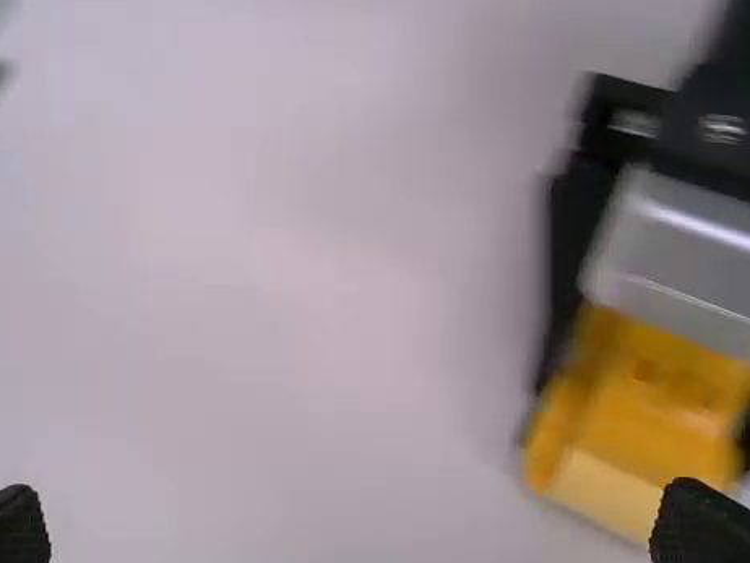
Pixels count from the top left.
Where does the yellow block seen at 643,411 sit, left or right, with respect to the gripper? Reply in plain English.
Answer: Aligning the TCP with the yellow block seen at 643,411 requires a shift to the right.
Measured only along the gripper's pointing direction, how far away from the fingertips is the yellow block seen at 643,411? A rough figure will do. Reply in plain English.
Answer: The yellow block seen at 643,411 lies ahead of the gripper tips, along the gripper axis, by 8 centimetres.
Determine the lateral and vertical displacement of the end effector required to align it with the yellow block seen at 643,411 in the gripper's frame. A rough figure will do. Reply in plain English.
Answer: Aligning the claw with the yellow block seen at 643,411 in the gripper's own frame takes 9 centimetres to the right and 4 centimetres down.
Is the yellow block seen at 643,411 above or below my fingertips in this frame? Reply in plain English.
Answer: The yellow block seen at 643,411 appears above the fingertips in the frame.
